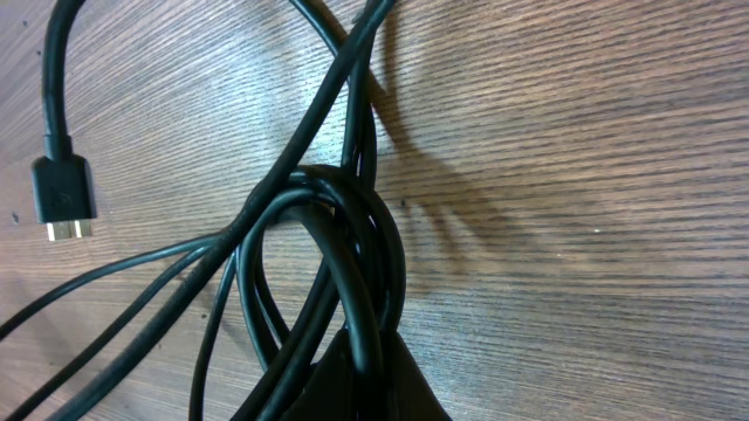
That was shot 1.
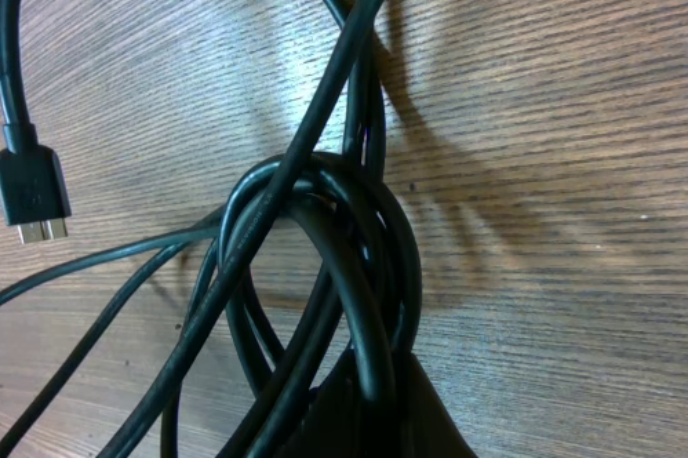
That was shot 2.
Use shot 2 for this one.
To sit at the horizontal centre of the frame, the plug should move right.
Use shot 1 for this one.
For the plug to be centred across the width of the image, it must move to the right.
